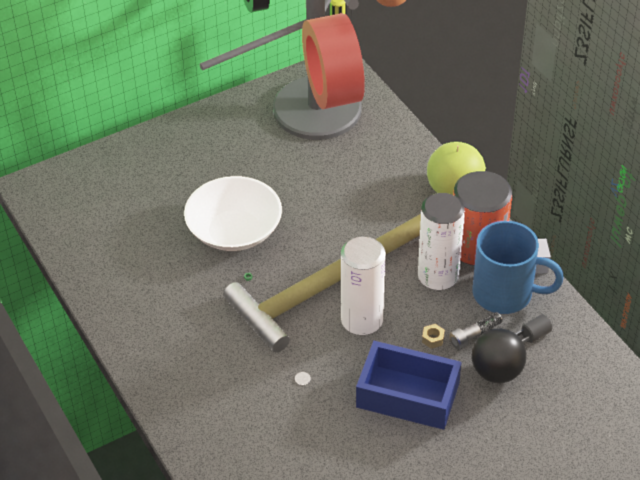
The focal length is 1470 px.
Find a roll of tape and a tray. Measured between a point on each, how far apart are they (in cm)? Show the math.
Roll of tape: pixel (333, 61), depth ≈ 178.8 cm
Tray: pixel (408, 385), depth ≈ 180.2 cm
Difference across the image ≈ 40.5 cm
Depth difference = 180.2 − 178.8 = 1.4 cm
Distance = √(difference across the image² + depth difference²) = √(40.5² + 1.4²) = 40.5 cm
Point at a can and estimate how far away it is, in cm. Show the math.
Location: (440, 241)
Edge pixels: (420, 240), (461, 242)
Apparent size = √((461 − 420)² + (242 − 240)²) = 41 px
Physical size ≈ 5.1 cm
Distance = focal length × physical size ÷ apparent size = 1470 × 5.1 ÷ 41 = 182.9 cm
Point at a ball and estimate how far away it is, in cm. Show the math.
Location: (499, 355)
Edge pixels: (472, 355), (526, 355)
Apparent size = 526 − 472 = 54 px
Physical size ≈ 6.5 cm
Distance = focal length × physical size ÷ apparent size = 1470 × 6.5 ÷ 54 = 176.9 cm
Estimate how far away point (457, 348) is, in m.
1.84
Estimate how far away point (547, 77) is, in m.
2.46
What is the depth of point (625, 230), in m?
2.42
